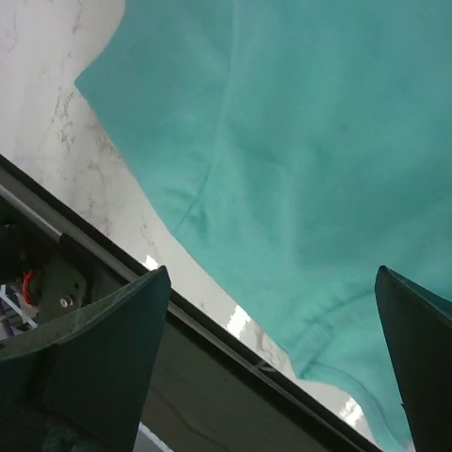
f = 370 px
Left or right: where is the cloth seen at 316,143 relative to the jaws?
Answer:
Easy: right.
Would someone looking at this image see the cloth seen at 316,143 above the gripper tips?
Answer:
Yes.
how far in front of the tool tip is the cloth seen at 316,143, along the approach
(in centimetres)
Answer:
That'd be 10 centimetres.
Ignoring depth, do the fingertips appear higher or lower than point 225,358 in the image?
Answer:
In the image, the fingertips appear higher than point 225,358.
